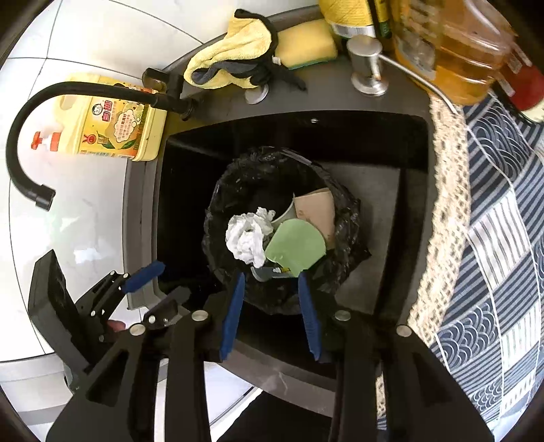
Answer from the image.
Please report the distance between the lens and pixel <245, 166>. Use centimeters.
31.5 cm.

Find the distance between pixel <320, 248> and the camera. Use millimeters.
286 mm.

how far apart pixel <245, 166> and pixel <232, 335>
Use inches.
10.8 in.

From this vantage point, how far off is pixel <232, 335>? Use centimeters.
7.7 cm.

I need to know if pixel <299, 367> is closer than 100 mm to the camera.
No.

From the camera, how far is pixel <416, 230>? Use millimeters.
285 mm.

